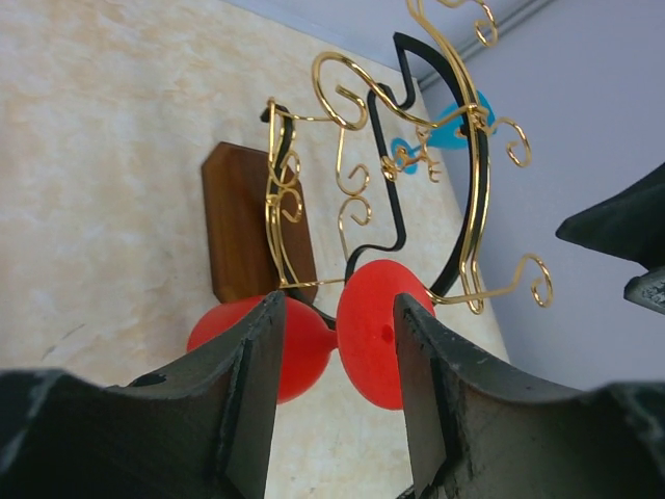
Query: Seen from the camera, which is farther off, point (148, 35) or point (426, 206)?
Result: point (426, 206)
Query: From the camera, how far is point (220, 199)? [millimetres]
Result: 446
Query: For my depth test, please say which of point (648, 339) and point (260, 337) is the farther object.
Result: point (648, 339)
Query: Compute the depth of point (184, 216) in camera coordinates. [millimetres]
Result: 426
